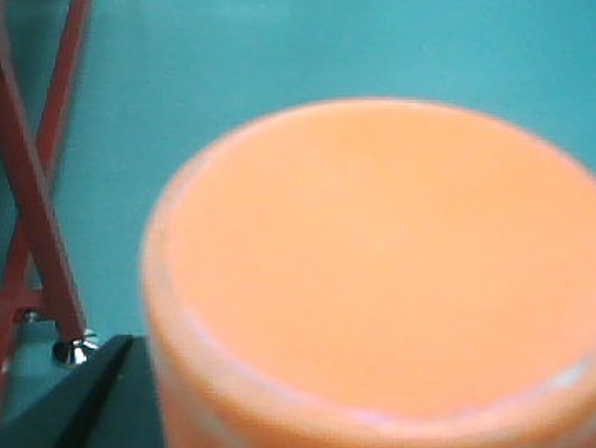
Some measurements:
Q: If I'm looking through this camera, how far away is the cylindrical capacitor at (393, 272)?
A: 7.9 cm.
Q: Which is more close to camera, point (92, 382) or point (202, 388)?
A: Point (202, 388).
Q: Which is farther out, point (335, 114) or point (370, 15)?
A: Point (370, 15).
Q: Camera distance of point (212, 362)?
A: 7.2 cm.
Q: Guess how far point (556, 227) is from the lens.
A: 8.1 cm.
